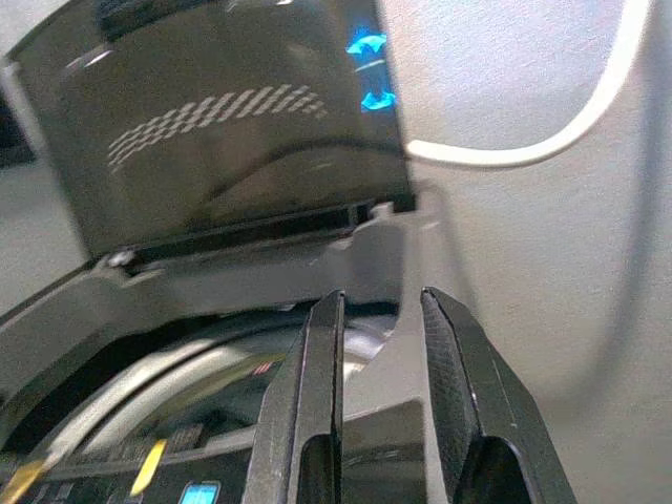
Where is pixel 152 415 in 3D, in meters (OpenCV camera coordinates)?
(-0.224, 0.205, 0.517)

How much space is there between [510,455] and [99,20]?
560mm

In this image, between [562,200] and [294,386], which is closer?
[294,386]

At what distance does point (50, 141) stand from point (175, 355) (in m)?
0.31

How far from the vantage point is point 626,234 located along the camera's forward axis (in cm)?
57.8

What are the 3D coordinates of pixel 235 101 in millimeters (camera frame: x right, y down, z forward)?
(-111, -161, 470)

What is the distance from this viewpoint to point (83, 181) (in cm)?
54.1

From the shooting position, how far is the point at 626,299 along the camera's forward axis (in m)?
0.60

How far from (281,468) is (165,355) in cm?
55.0

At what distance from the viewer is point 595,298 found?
2.010 ft

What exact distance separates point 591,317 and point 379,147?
424 mm

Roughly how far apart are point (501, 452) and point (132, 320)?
57.1 centimetres

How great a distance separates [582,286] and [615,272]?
0.05 meters

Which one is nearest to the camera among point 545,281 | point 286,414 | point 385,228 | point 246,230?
point 286,414

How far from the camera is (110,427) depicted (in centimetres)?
50.2

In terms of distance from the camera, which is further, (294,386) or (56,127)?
(56,127)

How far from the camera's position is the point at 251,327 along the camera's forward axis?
1.788 feet

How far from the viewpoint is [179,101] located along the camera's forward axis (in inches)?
18.95

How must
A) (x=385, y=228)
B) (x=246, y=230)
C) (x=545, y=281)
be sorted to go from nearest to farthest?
(x=385, y=228)
(x=246, y=230)
(x=545, y=281)

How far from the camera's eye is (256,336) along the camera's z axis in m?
0.54

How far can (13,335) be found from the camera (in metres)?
0.45

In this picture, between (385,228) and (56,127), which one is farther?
(56,127)

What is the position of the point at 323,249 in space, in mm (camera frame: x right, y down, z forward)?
(-14, 3, 469)
